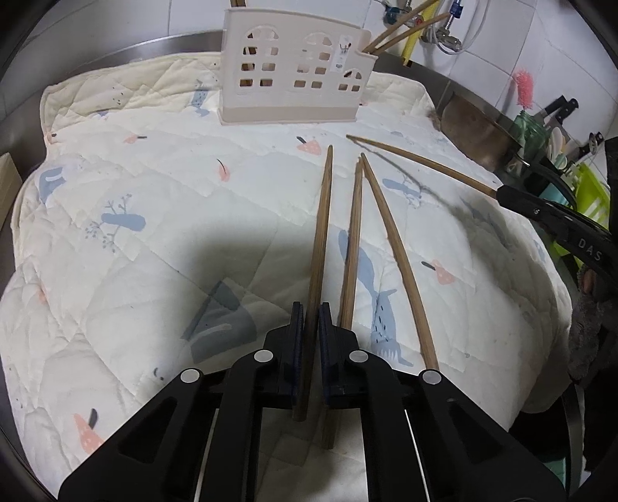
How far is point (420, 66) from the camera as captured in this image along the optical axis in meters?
0.37

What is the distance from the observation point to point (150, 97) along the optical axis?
21.5 centimetres

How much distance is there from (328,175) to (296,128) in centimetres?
9.6

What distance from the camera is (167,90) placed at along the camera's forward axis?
0.729ft

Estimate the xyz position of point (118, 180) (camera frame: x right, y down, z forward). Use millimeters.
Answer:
(-176, -63, 157)

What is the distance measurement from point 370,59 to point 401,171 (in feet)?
0.52

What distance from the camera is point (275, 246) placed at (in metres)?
0.15

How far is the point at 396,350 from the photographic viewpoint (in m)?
0.13

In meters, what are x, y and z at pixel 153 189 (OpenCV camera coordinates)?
(-0.130, -0.050, 0.161)

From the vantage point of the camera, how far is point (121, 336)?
0.10m

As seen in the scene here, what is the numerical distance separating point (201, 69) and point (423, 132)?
0.37 metres

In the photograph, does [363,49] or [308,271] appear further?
[363,49]

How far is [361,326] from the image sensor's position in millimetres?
133

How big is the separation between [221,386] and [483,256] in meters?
0.24

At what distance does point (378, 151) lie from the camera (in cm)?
26.0

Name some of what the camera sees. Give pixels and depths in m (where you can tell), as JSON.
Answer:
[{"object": "quilted mat", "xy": [135, 193], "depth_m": 0.154}, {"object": "green rack", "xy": [591, 200]}, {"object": "cream utensil holder", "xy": [293, 73], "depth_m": 0.210}, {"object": "wooden chopstick", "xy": [322, 231], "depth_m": 0.167}]

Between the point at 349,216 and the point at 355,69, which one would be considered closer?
the point at 349,216
